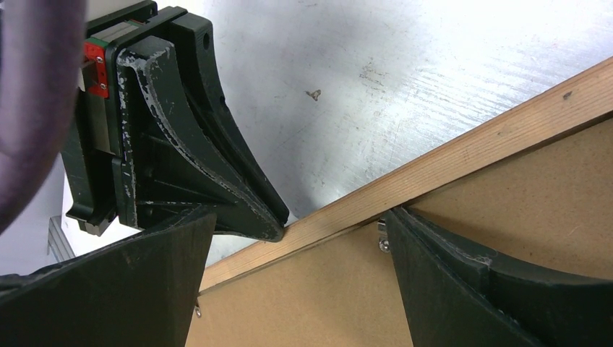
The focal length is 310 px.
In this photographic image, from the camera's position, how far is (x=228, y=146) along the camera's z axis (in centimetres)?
16.2

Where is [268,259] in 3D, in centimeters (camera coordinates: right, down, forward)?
(-2.3, 5.5, 19.9)

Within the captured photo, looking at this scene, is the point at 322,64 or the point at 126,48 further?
the point at 322,64

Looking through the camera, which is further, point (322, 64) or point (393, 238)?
point (322, 64)

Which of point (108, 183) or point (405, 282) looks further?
point (108, 183)

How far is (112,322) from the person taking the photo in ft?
0.237

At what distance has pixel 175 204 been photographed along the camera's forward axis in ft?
0.525

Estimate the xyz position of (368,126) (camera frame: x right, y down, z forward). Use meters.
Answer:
(0.034, -0.025, 0.169)

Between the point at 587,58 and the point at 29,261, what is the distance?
2.735ft

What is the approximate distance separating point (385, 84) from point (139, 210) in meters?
0.140

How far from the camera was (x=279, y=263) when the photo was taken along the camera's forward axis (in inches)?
8.11

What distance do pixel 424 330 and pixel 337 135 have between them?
10.9 cm

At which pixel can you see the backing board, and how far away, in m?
[319,290], 0.186 m

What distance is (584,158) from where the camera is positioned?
4.27 inches

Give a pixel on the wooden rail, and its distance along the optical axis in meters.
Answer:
(448, 155), 0.127 meters

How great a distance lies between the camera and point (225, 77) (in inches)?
9.52

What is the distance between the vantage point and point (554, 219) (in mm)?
115

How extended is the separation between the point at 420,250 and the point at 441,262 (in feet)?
0.050

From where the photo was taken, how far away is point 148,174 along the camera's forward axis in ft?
0.495
